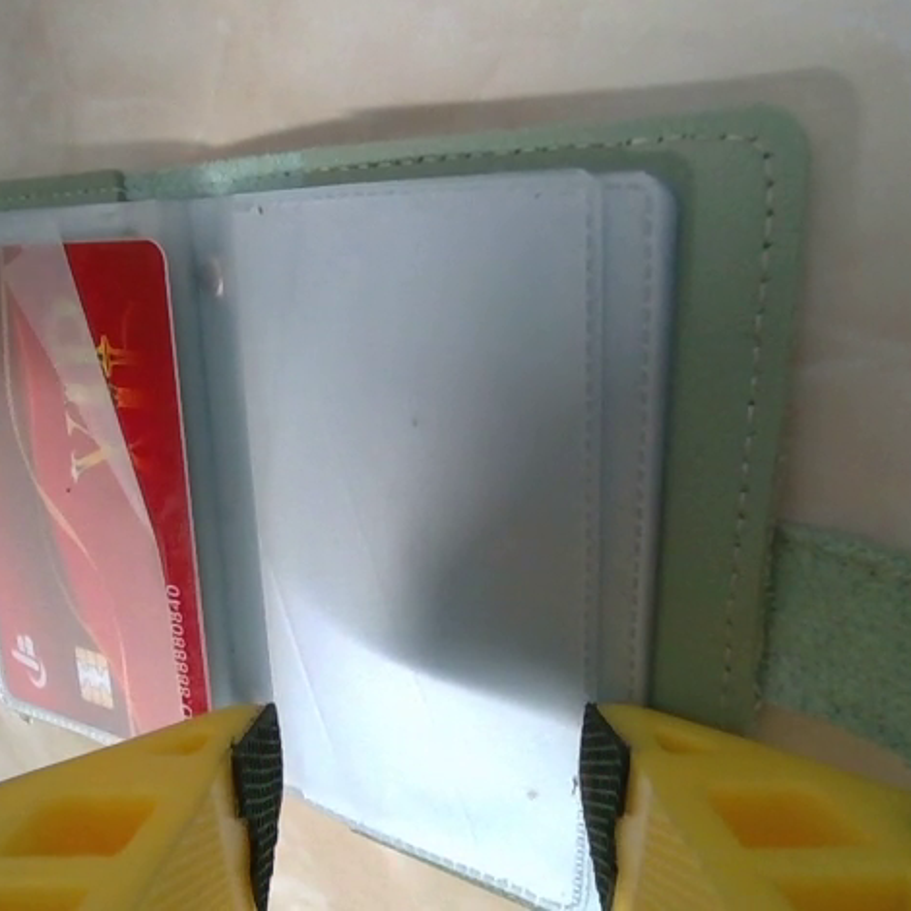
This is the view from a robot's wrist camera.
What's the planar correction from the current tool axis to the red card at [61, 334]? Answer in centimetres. 6 to the left and 4 up
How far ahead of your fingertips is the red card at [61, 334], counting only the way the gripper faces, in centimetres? 5
